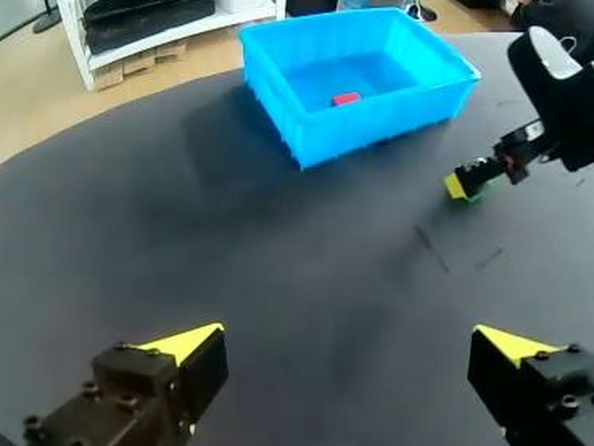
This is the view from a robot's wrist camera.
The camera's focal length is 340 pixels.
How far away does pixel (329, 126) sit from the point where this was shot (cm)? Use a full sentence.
The distance between the lens and pixel (329, 126) is 28.1 centimetres.
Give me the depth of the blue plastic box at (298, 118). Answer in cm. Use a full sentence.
The blue plastic box at (298, 118) has a depth from the camera of 26.4 centimetres.
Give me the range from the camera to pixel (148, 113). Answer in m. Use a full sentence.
The distance from the camera to pixel (148, 113) is 0.360 metres.
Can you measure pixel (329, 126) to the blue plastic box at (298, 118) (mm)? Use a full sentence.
The blue plastic box at (298, 118) lies at a distance from pixel (329, 126) of about 31 millimetres.
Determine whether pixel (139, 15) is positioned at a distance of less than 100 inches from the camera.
yes
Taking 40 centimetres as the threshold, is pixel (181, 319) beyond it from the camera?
no
